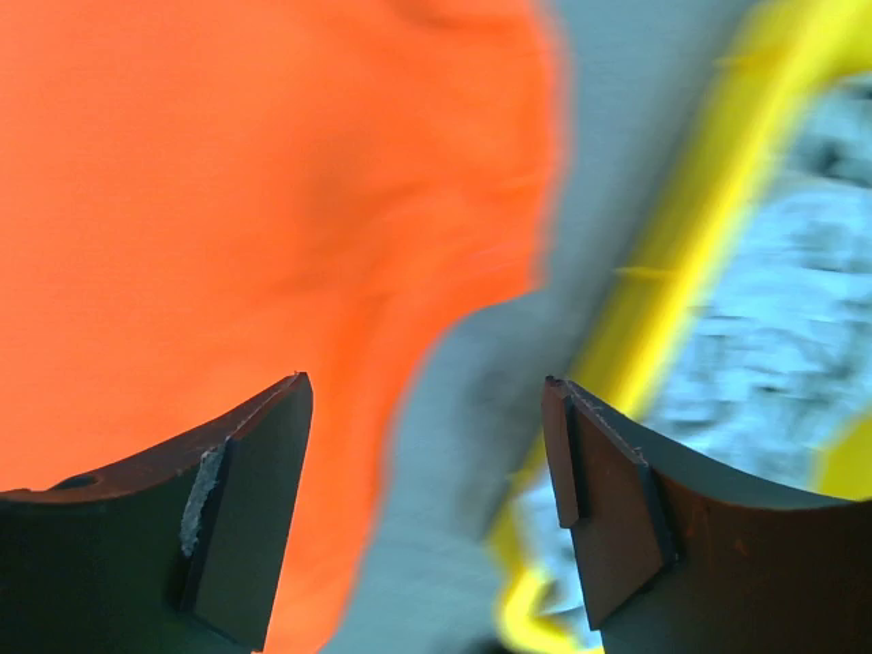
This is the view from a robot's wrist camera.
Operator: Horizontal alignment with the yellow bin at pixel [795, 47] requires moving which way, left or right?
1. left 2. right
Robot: 2. right
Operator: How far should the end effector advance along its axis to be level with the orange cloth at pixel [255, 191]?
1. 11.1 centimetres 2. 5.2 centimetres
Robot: 1. 11.1 centimetres
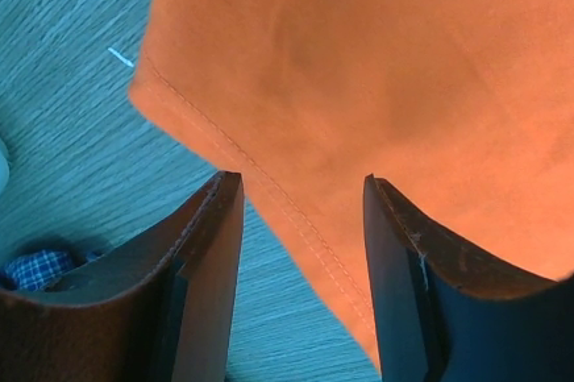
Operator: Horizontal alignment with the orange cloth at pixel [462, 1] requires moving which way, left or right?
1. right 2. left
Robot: 1. right
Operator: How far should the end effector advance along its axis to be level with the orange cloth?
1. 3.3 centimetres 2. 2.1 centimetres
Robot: 1. 3.3 centimetres
